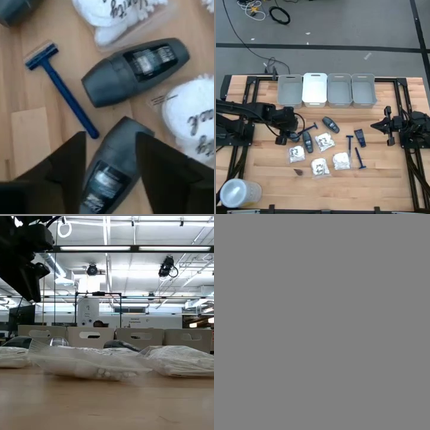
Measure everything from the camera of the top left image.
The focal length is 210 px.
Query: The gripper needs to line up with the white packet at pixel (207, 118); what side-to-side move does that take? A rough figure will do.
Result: Right by 0.10 meters
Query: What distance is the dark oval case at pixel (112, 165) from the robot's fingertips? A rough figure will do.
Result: 0.08 meters
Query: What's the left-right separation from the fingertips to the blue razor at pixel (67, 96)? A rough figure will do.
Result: Left by 0.04 meters
